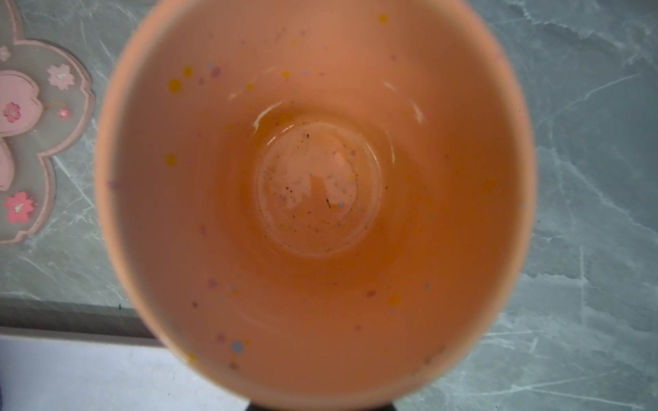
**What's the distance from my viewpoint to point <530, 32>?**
15.5 centimeters

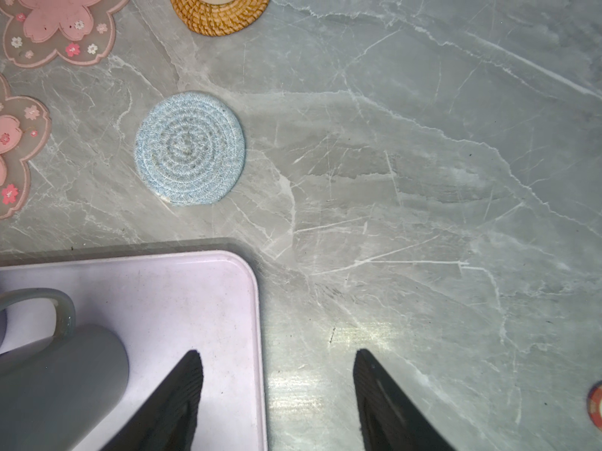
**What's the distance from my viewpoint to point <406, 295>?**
23.6 centimeters

